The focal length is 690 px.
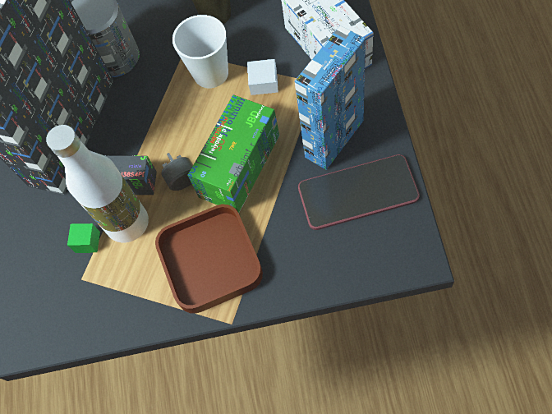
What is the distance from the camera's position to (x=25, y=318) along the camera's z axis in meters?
0.90

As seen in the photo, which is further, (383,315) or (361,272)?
(383,315)

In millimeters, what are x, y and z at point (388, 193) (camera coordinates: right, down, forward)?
(149, -18, 909)

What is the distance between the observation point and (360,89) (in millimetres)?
879

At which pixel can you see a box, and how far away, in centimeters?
(235, 153), 88.5 centimeters

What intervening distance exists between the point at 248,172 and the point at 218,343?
3.016ft

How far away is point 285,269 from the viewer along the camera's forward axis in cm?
89.0

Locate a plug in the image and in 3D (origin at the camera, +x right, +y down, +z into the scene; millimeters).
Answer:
[177,172], at (-131, -45, 918)

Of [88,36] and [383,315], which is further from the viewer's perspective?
[383,315]

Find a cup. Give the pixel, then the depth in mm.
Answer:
(200,43), 1002 mm

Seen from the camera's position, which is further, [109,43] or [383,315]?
[383,315]

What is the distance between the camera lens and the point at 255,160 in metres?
0.91

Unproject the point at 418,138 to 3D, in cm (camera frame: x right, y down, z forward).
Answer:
(39.5, -19.0, 190.3)

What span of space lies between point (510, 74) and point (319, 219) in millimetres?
1281

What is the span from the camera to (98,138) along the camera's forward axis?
1.00m

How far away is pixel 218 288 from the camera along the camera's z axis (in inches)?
34.84

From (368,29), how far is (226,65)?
20.7 centimetres

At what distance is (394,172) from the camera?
0.92m

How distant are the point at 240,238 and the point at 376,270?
0.599ft

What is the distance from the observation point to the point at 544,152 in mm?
1847

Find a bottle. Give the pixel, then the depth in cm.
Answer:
(98,186), 79.3 cm
